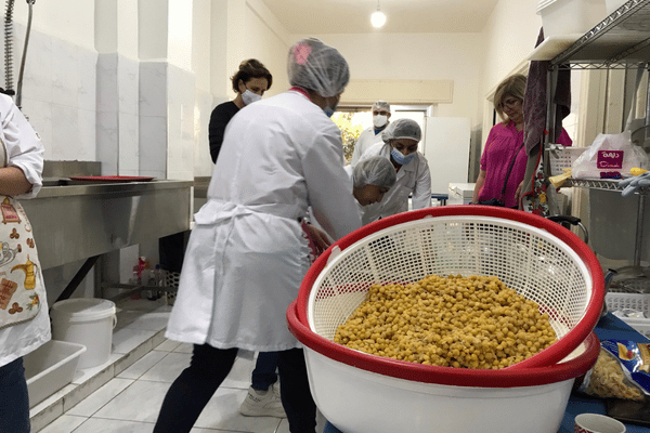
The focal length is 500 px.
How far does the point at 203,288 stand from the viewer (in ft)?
4.37

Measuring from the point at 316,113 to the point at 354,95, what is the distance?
5.33 m

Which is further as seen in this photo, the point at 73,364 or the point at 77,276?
the point at 77,276

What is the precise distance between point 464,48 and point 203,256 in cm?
584

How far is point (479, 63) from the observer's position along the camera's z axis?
247 inches

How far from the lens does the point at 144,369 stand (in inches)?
95.1

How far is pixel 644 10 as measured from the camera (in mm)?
1135

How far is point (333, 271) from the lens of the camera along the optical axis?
2.68 ft

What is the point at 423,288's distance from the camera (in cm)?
87

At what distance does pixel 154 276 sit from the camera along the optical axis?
3375mm

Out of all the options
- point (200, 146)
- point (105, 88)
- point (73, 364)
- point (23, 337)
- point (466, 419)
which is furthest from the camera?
point (200, 146)

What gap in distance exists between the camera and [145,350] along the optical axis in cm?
260

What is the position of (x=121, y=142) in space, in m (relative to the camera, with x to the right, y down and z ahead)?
(-1.27, -0.46, 3.11)

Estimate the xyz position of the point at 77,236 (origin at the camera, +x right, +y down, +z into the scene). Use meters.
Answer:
(-1.03, 0.08, 2.08)

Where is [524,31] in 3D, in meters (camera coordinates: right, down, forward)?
(1.53, -1.42, 3.82)

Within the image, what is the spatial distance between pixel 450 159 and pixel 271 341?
4.99 m

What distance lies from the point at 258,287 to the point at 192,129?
8.58 feet

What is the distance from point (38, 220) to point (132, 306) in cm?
146

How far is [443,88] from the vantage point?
20.7 ft

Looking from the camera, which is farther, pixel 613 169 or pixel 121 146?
pixel 121 146

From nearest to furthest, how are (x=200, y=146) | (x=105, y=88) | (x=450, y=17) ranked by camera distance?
1. (x=105, y=88)
2. (x=200, y=146)
3. (x=450, y=17)

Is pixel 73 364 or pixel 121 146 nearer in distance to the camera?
pixel 73 364

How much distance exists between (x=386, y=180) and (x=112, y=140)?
71.7 inches
